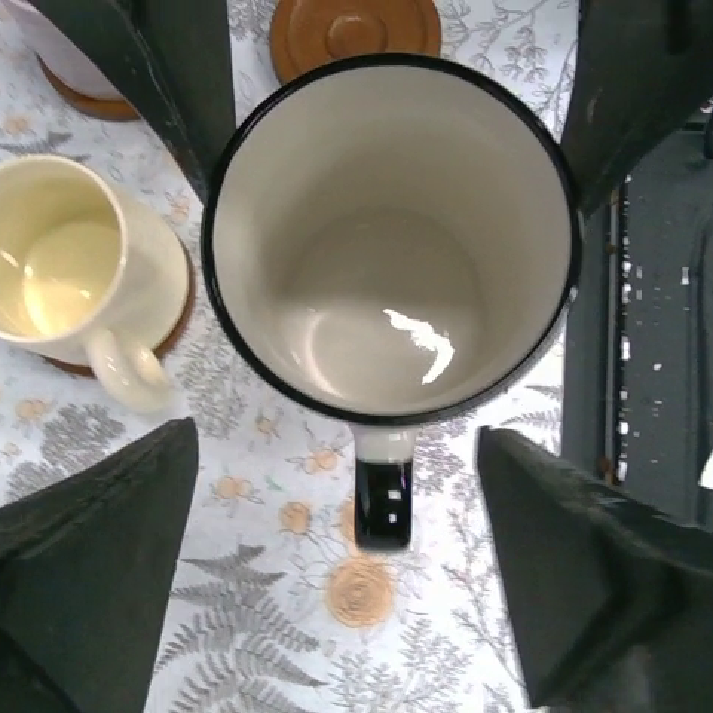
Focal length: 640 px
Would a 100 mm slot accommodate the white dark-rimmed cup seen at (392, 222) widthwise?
Yep
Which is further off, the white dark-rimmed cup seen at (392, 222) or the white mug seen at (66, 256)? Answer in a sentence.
That would be the white mug.
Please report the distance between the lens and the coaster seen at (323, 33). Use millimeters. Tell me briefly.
Roughly 406 mm.
